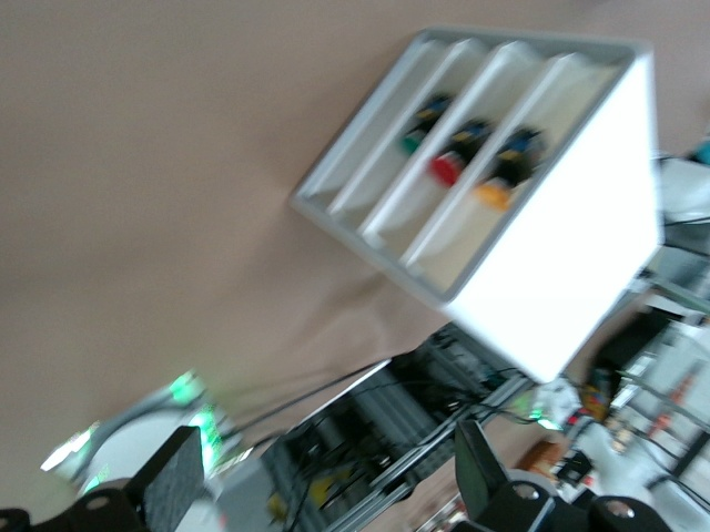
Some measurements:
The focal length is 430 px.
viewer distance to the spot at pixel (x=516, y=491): 10.4 centimeters
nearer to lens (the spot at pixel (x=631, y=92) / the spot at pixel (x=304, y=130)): the spot at pixel (x=631, y=92)
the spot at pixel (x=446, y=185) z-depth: 46.8 centimeters
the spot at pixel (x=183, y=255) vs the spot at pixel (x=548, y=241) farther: the spot at pixel (x=183, y=255)
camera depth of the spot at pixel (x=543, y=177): 35.4 centimeters
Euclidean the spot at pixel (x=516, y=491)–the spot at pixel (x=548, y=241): 34.3 centimeters
